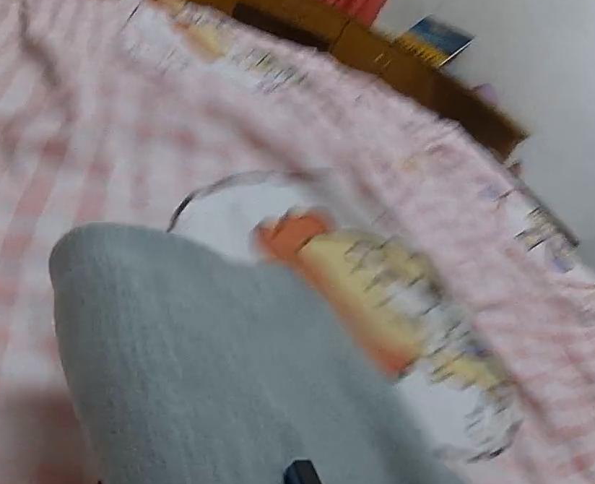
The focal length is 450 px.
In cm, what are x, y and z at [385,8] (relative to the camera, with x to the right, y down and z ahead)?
(69.0, -168.2, 280.5)

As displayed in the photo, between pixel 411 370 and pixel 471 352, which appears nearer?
pixel 411 370

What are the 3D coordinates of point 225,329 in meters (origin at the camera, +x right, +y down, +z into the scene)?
(-0.023, 0.028, 0.137)

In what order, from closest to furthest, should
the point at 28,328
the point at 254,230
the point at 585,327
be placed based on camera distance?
the point at 28,328 → the point at 254,230 → the point at 585,327

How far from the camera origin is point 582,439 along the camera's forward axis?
14.39 inches

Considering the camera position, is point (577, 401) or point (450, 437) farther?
point (577, 401)

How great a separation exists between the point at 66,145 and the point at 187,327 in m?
0.23

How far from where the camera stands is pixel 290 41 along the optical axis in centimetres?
229.0

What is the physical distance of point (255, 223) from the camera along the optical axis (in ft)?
1.09

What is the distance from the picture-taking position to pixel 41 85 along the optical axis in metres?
0.32

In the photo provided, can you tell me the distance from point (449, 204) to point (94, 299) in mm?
642

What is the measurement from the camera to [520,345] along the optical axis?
44.5cm

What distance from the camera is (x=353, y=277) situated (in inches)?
12.84

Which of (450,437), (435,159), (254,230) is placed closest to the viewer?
(450,437)

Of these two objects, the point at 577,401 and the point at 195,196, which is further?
the point at 577,401

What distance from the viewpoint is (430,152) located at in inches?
32.21

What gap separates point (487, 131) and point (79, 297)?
2.55m

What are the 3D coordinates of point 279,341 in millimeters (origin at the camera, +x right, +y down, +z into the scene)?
(-6, 36, 159)

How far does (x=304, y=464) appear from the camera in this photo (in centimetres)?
10.5

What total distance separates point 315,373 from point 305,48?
247.6cm

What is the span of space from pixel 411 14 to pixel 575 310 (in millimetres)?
2894

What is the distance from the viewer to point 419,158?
2.435 ft

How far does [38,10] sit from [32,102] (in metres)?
0.38
